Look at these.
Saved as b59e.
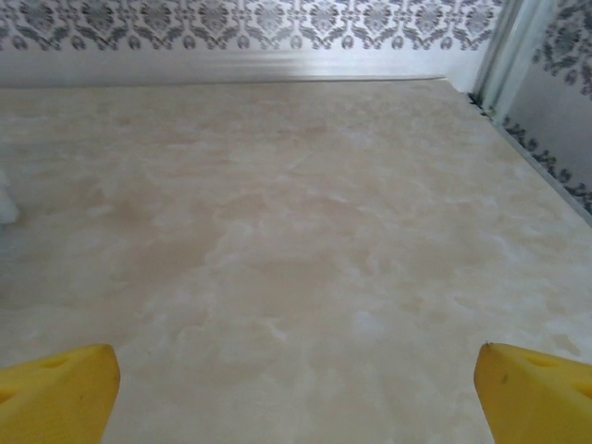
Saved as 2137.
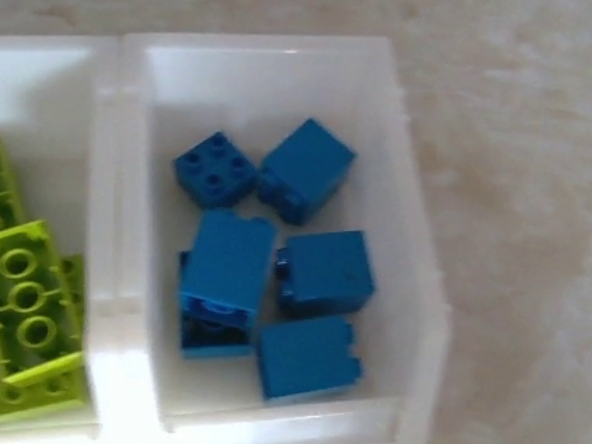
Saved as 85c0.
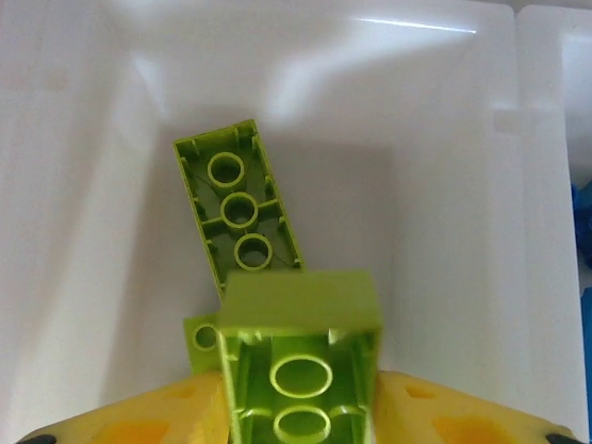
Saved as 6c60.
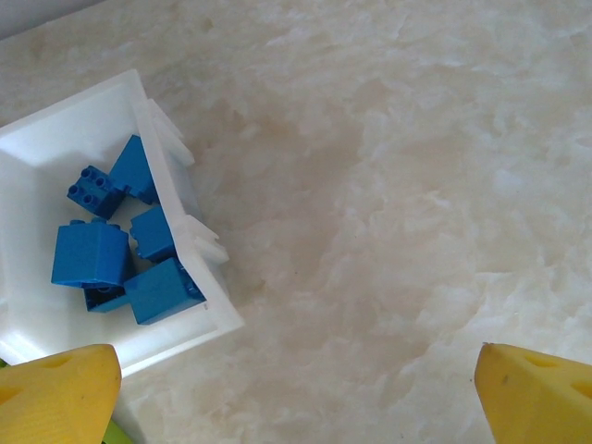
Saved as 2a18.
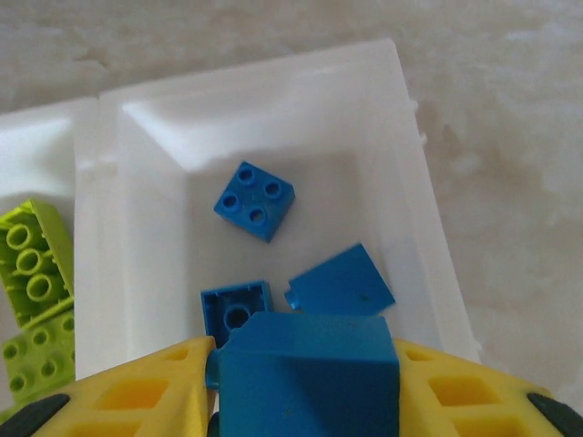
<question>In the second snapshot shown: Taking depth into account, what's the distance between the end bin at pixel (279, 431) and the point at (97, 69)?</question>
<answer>Approx. 0.168 m.</answer>
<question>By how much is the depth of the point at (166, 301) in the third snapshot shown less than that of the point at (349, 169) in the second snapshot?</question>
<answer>0.130 m.</answer>
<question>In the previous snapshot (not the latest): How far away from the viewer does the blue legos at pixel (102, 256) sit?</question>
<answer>Approx. 0.234 m.</answer>
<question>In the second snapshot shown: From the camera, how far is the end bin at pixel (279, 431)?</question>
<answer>Approx. 0.215 m.</answer>
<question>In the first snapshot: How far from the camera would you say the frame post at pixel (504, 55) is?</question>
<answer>Approx. 0.421 m.</answer>
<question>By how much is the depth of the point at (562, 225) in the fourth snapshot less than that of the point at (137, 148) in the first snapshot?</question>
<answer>0.075 m.</answer>
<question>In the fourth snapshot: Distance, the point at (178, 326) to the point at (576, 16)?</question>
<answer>Approx. 0.383 m.</answer>
